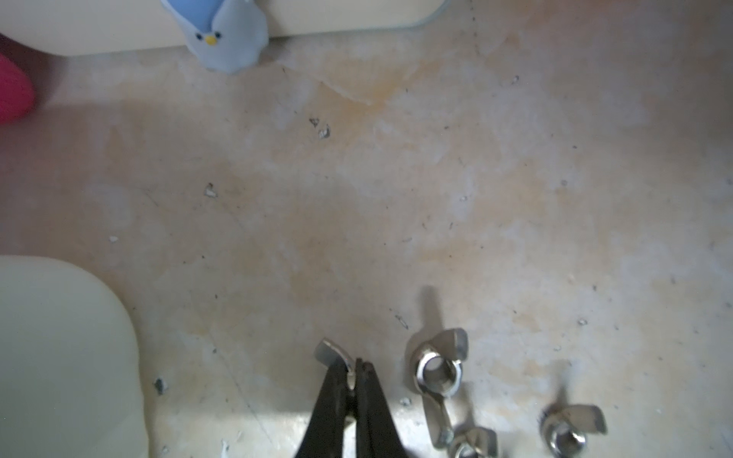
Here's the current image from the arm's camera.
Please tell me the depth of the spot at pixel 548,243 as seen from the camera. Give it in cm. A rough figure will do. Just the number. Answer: 11
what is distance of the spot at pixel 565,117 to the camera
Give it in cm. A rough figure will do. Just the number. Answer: 11
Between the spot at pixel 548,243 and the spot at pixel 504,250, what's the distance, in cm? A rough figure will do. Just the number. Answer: 2
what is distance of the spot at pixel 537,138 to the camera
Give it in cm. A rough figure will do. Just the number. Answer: 11
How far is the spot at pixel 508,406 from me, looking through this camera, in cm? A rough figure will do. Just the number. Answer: 11
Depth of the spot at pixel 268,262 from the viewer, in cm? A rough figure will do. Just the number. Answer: 11
